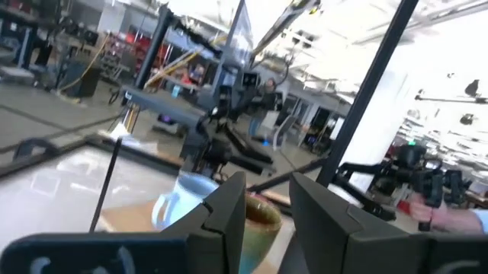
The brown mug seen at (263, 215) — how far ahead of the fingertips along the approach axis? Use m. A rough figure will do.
about 0.25 metres
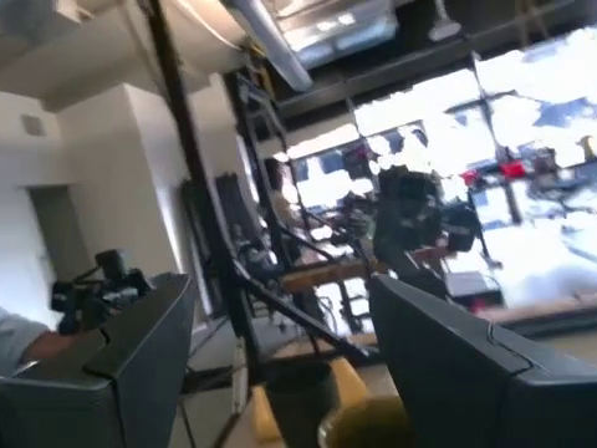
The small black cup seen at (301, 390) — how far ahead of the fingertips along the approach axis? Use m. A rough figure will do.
about 0.22 metres
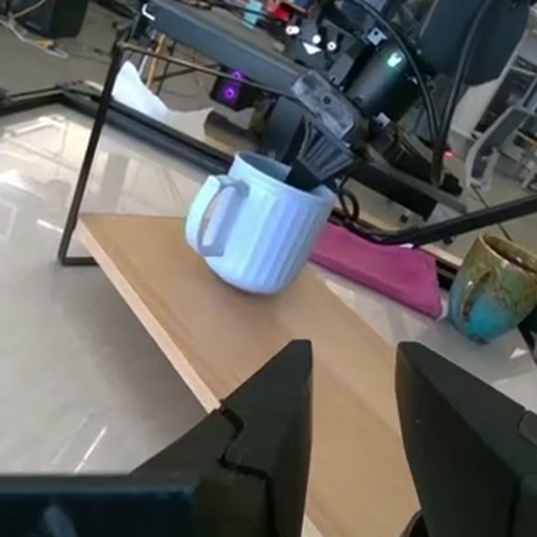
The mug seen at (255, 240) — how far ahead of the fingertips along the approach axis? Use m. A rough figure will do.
about 0.28 metres
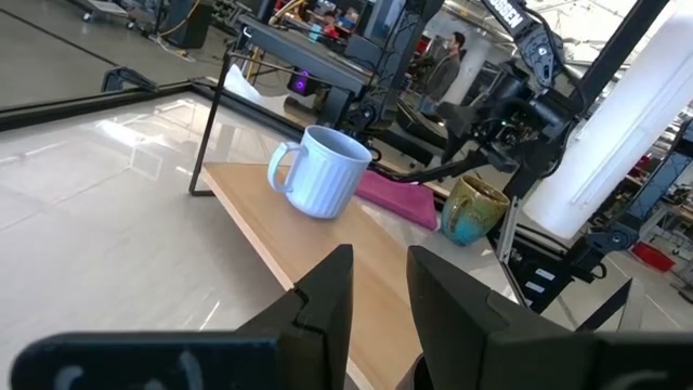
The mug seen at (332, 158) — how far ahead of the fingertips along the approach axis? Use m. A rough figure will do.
about 0.27 metres
